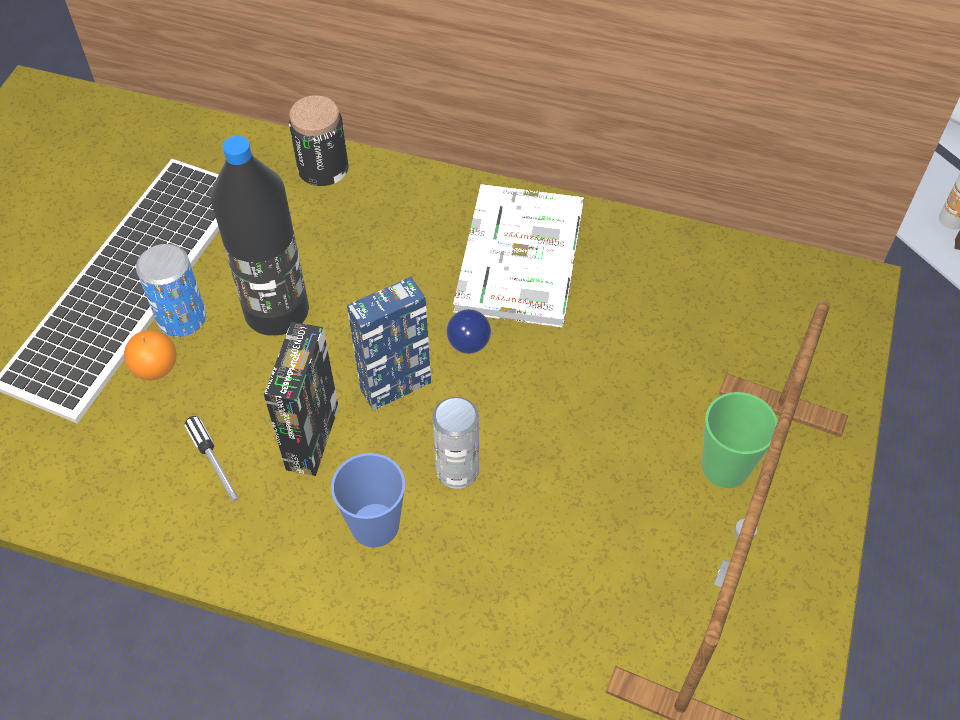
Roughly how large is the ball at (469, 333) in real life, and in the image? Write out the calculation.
Real span ≈ 5.7 cm
Edge pixels: (469, 309), (469, 353)
Span in pixels = 353 - 309 = 44 px
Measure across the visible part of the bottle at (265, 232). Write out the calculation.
Real span ≈ 8.5 cm
Edge pixels: (223, 244), (292, 226)
Span in pixels = sqrt((292 - 223)^2 + (244 - 226)^2) = 71 px
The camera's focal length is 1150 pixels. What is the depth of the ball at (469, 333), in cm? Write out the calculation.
Depth = focal length * real span / span in pixels = 1150 * 5.7 / 44 = 149.0 cm
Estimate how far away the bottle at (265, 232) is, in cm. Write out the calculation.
Depth = focal length * real span / span in pixels = 1150 * 8.5 / 71 = 137.7 cm
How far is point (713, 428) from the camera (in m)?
1.363
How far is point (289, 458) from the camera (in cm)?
139.1
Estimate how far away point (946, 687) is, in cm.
204.8
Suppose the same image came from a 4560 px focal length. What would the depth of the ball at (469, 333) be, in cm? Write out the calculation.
Depth = focal length * real span / span in pixels = 4560 * 5.7 / 44 = 590.7 cm
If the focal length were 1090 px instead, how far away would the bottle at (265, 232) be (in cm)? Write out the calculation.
Depth = focal length * real span / span in pixels = 1090 * 8.5 / 71 = 130.5 cm
